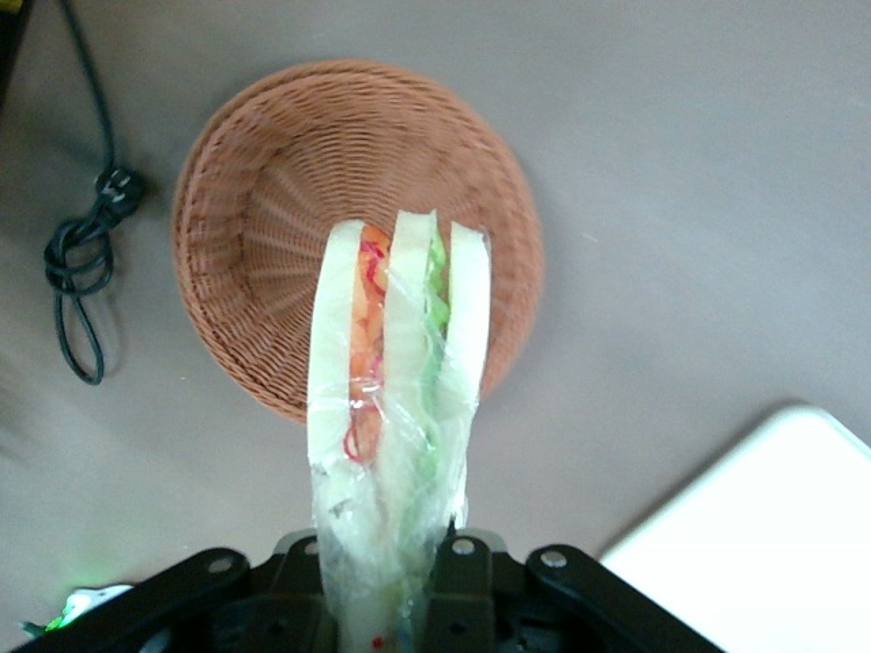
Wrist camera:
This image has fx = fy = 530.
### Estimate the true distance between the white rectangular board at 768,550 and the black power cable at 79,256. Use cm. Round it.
70 centimeters

